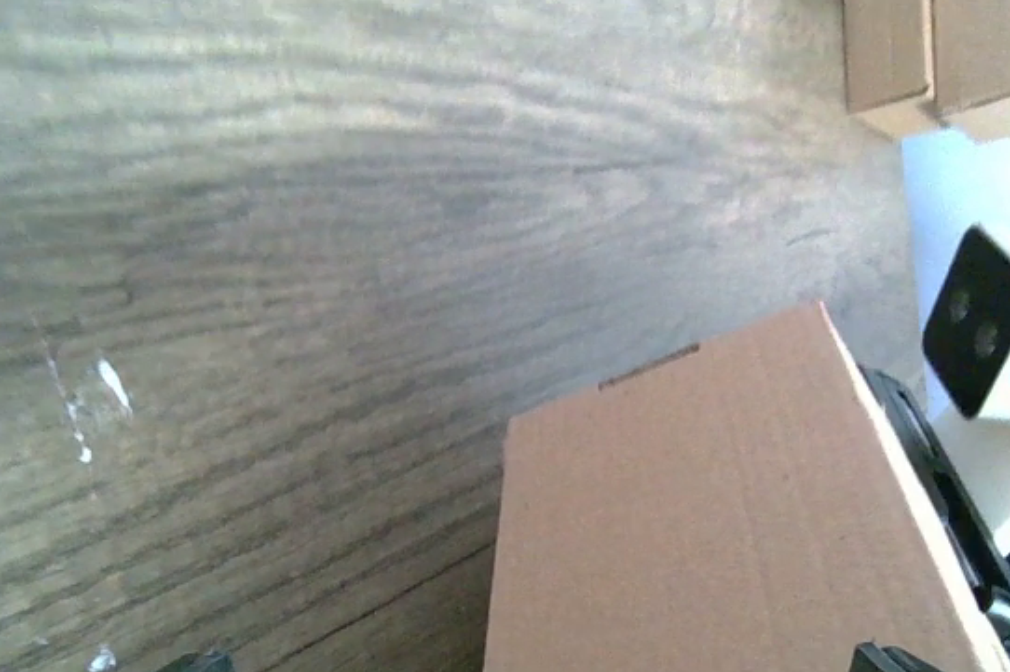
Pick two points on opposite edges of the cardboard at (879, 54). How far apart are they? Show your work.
Physical span ≈ 5.2 cm
Edges: (847, 56), (931, 53)
Span in pixels = √((931 - 847)² + (56 - 53)²) = 84 px
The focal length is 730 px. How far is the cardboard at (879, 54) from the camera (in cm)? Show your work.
Depth = focal length · physical span / span in pixels = 730 · 5.2 / 84 = 45.2 cm
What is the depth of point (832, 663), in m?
0.120
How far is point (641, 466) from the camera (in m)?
0.176
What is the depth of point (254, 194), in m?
0.194
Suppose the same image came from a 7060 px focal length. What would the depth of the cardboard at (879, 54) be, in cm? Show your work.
Depth = focal length · physical span / span in pixels = 7060 · 5.2 / 84 = 437.0 cm
